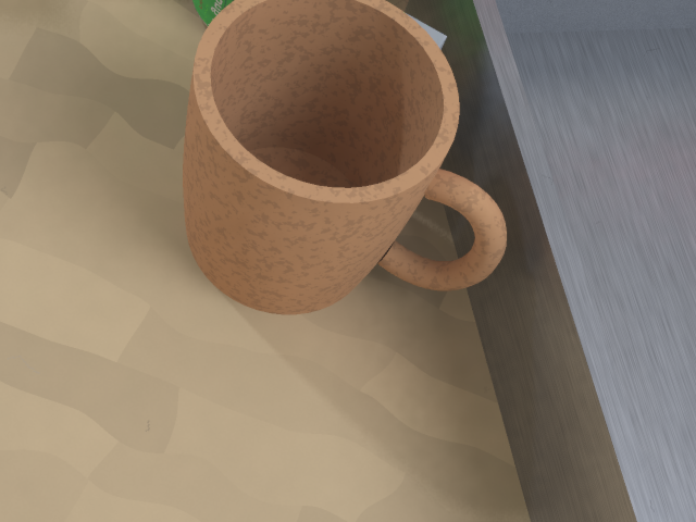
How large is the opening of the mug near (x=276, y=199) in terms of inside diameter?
70 mm

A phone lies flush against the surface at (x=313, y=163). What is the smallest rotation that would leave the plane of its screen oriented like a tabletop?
0 deg

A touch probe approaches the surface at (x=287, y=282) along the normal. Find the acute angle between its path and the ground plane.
5 deg

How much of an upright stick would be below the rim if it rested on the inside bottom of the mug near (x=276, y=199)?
79 mm

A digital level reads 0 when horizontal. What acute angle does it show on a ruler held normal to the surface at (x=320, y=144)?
8 deg

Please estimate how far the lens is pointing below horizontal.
59 deg

